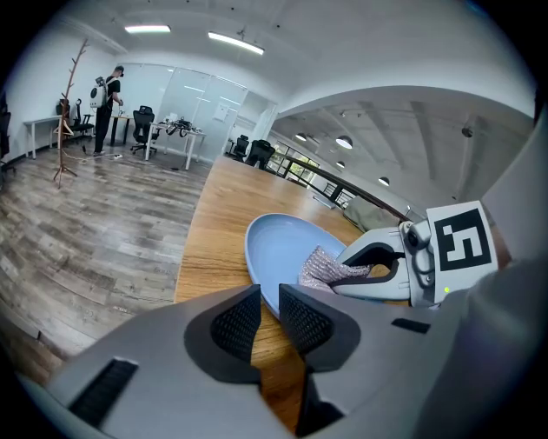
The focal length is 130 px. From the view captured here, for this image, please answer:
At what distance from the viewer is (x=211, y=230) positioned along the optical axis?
187 millimetres

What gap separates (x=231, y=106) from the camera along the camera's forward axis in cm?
283.4

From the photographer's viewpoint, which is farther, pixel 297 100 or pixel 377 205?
pixel 297 100

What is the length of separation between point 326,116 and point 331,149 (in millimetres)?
1746

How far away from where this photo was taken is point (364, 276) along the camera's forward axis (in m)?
0.159

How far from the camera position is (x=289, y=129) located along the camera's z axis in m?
5.621

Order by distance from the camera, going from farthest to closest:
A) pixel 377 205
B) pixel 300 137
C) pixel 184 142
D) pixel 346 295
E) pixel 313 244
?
pixel 300 137 > pixel 184 142 > pixel 377 205 > pixel 313 244 > pixel 346 295

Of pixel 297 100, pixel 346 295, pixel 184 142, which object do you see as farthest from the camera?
pixel 184 142

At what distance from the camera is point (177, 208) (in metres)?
1.287

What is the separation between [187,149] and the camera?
3087 millimetres

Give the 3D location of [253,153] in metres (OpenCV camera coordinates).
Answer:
(-0.425, -1.358, 2.498)

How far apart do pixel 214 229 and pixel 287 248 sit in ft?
0.409

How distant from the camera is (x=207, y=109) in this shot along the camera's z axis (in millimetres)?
2657

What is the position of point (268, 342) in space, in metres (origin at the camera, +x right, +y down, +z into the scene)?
(-0.004, 0.113, 0.094)

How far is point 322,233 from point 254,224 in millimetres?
167

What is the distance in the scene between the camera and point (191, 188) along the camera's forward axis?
179.5 centimetres

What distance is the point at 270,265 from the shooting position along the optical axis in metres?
0.173

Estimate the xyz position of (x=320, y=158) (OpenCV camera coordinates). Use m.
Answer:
(2.393, -3.107, 6.123)

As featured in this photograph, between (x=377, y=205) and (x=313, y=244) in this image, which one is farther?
(x=377, y=205)

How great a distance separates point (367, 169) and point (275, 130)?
4.856 m

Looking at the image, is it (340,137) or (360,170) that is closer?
(340,137)

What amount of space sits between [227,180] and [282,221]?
0.828 ft

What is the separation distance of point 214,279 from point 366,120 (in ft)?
17.618
